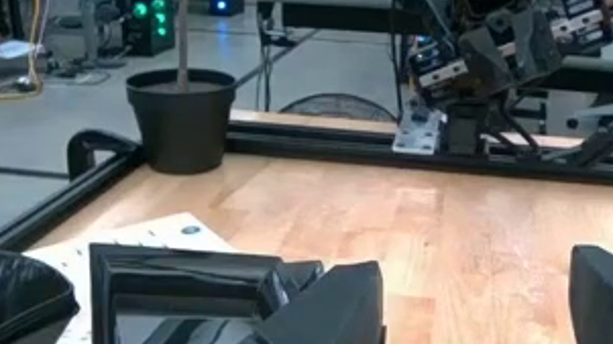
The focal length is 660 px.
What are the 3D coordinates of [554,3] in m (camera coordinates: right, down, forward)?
(0.233, -0.159, 0.587)

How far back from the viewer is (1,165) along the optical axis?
9.682 ft

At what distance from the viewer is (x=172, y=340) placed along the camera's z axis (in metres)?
0.202

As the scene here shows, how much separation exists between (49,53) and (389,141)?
13.163 feet

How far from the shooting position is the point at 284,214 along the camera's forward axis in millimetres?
667

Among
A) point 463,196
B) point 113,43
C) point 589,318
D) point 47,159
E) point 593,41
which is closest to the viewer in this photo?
point 589,318

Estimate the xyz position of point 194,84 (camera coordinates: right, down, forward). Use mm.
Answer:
(-126, -102, 794)

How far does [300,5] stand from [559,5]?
68.4 cm

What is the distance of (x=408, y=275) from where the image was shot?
55.6 cm

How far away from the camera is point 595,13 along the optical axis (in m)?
0.554

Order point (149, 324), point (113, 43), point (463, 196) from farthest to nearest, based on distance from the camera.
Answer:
point (113, 43), point (463, 196), point (149, 324)

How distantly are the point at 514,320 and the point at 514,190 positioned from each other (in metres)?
0.266

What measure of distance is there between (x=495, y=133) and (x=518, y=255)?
0.232 m

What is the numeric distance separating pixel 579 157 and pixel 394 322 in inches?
15.26

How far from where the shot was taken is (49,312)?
0.197m

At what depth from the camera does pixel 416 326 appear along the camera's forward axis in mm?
486

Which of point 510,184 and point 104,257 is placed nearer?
point 104,257

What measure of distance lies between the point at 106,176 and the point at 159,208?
0.087 m

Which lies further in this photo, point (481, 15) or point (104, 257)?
point (481, 15)

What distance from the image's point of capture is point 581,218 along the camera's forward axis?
25.90 inches

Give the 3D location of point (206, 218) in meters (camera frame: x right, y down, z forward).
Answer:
(-0.093, 0.045, 0.663)

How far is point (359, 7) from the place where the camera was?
1.158 metres

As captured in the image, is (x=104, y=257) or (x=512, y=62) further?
(x=512, y=62)
